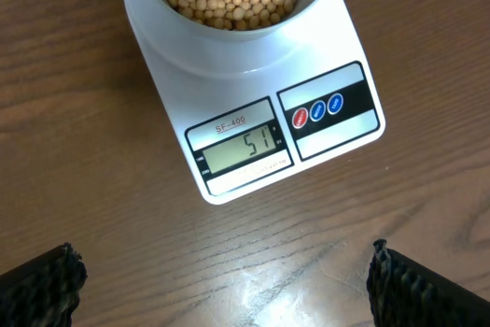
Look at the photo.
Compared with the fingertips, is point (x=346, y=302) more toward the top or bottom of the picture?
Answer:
bottom
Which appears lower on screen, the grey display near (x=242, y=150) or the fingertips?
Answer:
the fingertips
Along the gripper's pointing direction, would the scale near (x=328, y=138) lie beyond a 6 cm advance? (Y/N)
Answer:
Y
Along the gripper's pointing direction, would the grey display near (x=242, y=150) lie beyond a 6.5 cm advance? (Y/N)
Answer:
Y
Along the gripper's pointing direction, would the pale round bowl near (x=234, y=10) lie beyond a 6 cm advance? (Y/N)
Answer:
Y
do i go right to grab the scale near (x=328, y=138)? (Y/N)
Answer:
Y
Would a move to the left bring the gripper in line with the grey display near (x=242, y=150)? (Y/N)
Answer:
N
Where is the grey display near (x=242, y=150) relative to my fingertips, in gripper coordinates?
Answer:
right by 1.2 cm, down by 2.1 cm, forward by 13.4 cm
